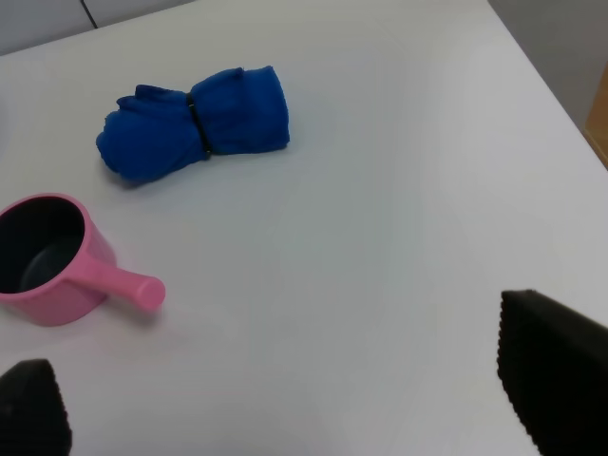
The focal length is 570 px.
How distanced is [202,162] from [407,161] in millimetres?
157

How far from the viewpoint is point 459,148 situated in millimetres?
419

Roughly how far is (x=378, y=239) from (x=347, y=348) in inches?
3.15

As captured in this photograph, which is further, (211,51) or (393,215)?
(211,51)

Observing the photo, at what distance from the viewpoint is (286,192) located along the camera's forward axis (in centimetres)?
41.7

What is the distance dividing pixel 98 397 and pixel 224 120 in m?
0.203

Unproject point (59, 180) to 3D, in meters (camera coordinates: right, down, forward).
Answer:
(-0.192, -0.041, 0.458)

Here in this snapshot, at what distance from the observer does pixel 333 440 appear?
307 mm

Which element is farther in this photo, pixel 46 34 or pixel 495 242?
pixel 46 34

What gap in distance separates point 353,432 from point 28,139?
0.371 meters

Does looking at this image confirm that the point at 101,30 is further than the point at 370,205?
Yes

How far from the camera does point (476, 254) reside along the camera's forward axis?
1.192 feet

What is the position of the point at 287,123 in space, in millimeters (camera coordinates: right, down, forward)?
(-11, -78, 418)

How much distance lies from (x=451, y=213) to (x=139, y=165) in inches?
8.76

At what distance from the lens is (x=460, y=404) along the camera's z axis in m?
0.310

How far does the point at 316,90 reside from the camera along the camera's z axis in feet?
1.578

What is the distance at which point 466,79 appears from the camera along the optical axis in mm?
463

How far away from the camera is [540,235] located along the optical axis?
1.198 ft

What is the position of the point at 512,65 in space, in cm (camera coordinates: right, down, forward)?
(16.9, -13.4, 46.5)

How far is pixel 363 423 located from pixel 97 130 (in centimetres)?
33.2

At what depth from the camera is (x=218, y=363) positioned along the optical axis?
1.126 ft
